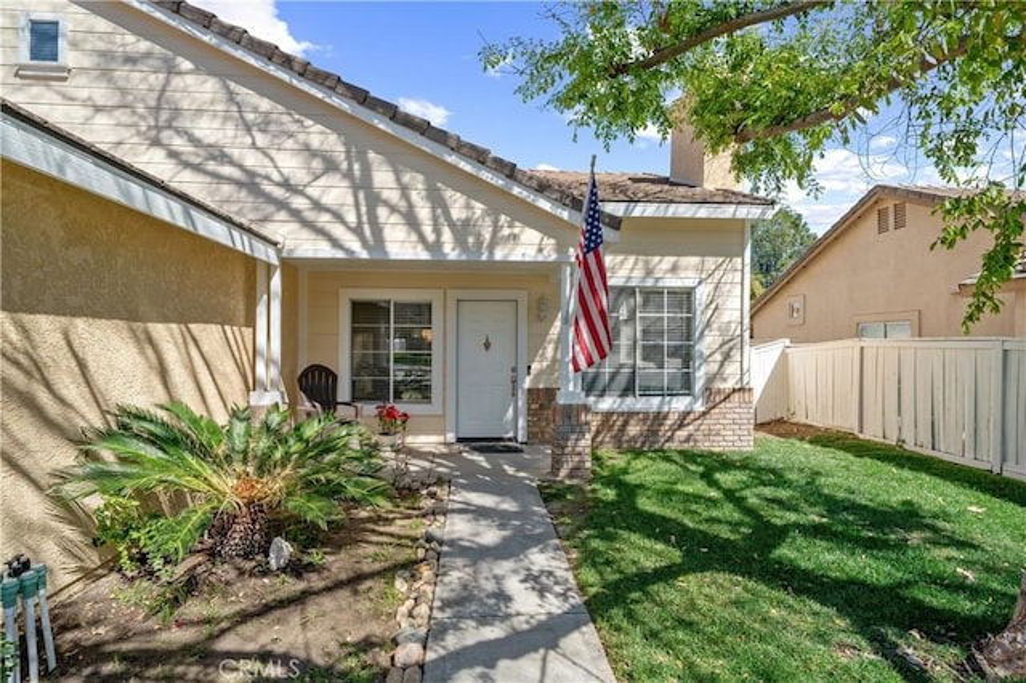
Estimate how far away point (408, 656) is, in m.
3.48
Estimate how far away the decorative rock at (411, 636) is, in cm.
368.9
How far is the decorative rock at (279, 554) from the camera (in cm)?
453.5
